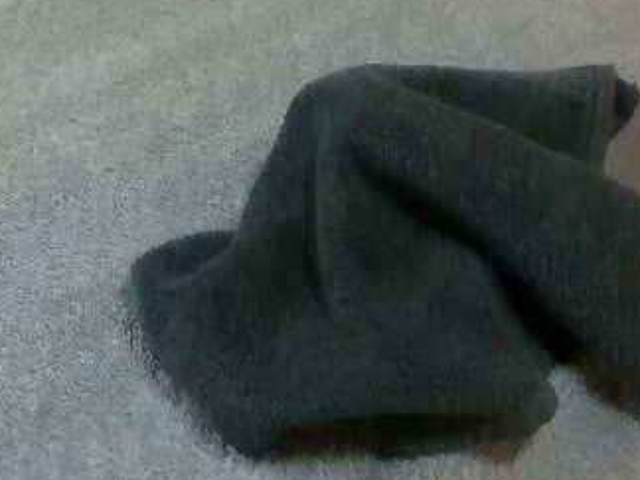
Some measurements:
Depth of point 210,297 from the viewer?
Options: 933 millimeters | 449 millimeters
449 millimeters
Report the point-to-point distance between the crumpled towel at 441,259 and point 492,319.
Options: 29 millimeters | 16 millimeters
29 millimeters
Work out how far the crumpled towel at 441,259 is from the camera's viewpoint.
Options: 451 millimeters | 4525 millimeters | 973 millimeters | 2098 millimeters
451 millimeters
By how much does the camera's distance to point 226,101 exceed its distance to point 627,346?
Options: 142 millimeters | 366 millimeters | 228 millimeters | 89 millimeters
89 millimeters
